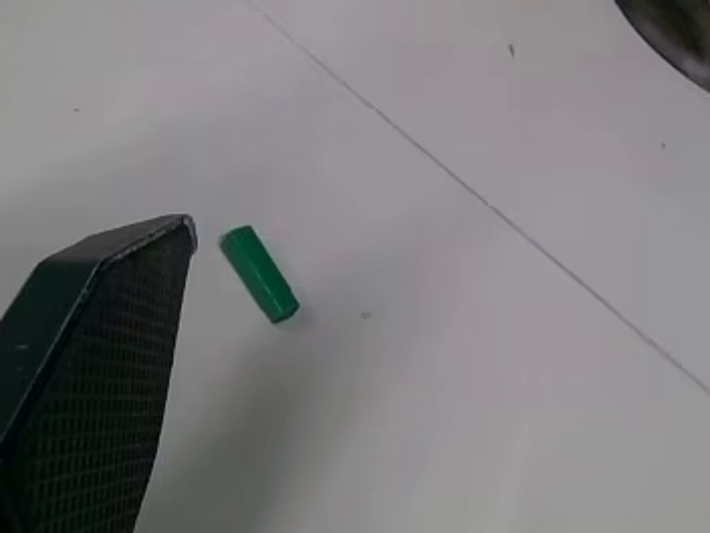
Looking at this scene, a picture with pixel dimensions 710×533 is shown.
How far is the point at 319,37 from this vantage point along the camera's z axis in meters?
0.379

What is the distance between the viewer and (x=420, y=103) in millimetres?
383

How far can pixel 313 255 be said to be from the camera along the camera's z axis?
0.941 ft

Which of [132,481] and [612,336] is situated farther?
[612,336]

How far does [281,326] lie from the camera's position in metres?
0.260

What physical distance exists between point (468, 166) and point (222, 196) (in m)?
0.133

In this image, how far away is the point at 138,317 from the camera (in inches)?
3.35

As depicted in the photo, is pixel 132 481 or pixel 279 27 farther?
pixel 279 27

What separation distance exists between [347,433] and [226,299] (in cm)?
5.7

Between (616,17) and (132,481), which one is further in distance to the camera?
(616,17)

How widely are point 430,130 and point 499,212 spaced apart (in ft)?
0.170

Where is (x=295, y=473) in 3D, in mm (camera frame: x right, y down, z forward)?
(-17, 58, 228)

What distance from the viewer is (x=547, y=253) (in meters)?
0.355

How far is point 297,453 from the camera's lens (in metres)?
0.233

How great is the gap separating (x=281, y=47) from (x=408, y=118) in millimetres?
68

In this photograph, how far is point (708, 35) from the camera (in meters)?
0.555

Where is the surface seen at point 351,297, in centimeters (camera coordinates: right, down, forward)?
(-0.1, 1.1, 28.3)

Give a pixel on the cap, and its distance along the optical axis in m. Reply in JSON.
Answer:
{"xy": [261, 273], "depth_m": 0.259}
